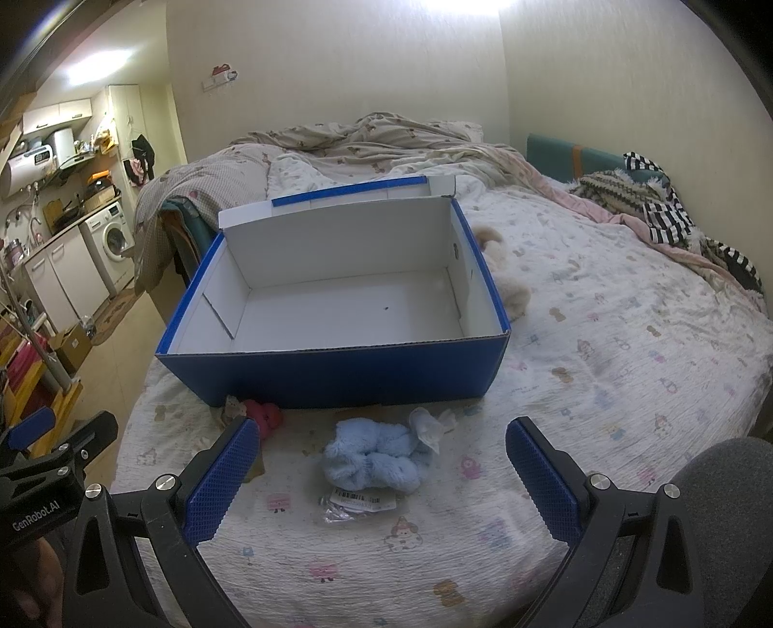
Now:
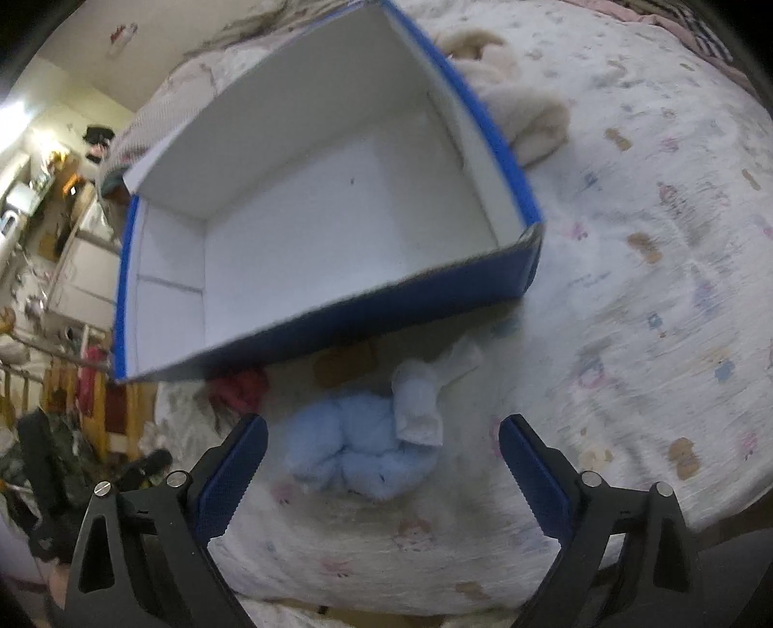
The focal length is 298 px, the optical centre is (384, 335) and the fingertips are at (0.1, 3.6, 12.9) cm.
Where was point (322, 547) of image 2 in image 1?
[313, 550]
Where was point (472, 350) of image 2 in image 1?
[453, 417]
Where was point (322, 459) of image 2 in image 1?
[361, 450]
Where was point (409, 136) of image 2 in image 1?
[430, 291]
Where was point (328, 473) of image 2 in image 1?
[361, 462]
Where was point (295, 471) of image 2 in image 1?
[342, 451]
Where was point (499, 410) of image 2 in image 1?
[467, 451]
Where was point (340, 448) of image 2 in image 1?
[373, 447]
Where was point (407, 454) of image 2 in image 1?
[414, 462]
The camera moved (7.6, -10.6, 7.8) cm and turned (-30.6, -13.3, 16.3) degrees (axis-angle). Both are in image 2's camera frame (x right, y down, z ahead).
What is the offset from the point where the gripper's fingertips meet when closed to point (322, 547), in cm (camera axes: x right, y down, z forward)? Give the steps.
In image 1: (313, 550)
Lens distortion: large, but it has little effect on this depth
Without the rotation = (313, 550) rotated by (30.6, 13.3, -16.3) degrees = (421, 362)
Shift in y = 362 − 547 = -185 px
Pixels from centre = 362 − 335 = 27 px
Depth = (focal length × move down − pixels from centre × move ahead) ÷ shift = (298 × (-10.6) − 27 × 7.8) ÷ (-185) = (-3158.8 − 210.6) ÷ (-185) = -3369.4 ÷ (-185) = 18.2 cm
Right of the camera ≈ -4.7 cm
Down from the camera ≈ 16.2 cm
Offset = (right, down, depth) − fingertips = (-4.7, 16.2, 18.2) − (0.1, 3.6, 12.9) = (-4.8, 12.6, 5.3) cm
Between the fingers? no
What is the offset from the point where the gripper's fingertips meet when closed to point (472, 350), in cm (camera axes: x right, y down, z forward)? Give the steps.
In image 1: (453, 417)
Lens distortion: small
Without the rotation = (453, 417) rotated by (30.6, 13.3, -16.3) degrees = (533, 219)
Shift in y = 219 − 350 = -131 px
Pixels from centre = 219 − 335 = -116 px
Depth = (focal length × move down − pixels from centre × move ahead) ÷ shift = (298 × (-10.6) − (-116) × 7.8) ÷ (-131) = (-3158.8 − (-904.8)) ÷ (-131) = -2254 ÷ (-131) = 17.2 cm
Right of the camera ≈ 5.3 cm
Down from the camera ≈ 0.9 cm
Offset = (right, down, depth) − fingertips = (5.3, 0.9, 17.2) − (0.1, 3.6, 12.9) = (5.2, -2.7, 4.3) cm
Between the fingers? no
